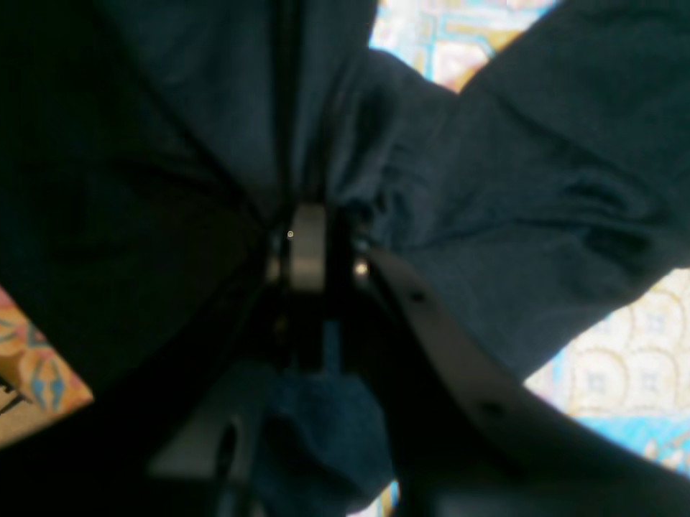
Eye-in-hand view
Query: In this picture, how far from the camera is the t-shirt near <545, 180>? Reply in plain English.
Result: Seen from the camera, the t-shirt near <545, 180> lies at a depth of 16.0 centimeters.
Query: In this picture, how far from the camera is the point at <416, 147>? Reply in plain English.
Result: Seen from the camera, the point at <416, 147> lies at a depth of 15.2 centimeters.
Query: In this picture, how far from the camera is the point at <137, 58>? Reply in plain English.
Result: Seen from the camera, the point at <137, 58> lies at a depth of 14.4 centimeters.
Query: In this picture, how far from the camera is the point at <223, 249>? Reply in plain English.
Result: Seen from the camera, the point at <223, 249> lies at a depth of 14.3 centimeters.
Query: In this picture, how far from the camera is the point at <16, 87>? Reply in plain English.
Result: Seen from the camera, the point at <16, 87> lies at a depth of 13.9 centimeters.
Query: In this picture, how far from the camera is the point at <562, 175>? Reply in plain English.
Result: Seen from the camera, the point at <562, 175> lies at a depth of 16.0 centimeters.
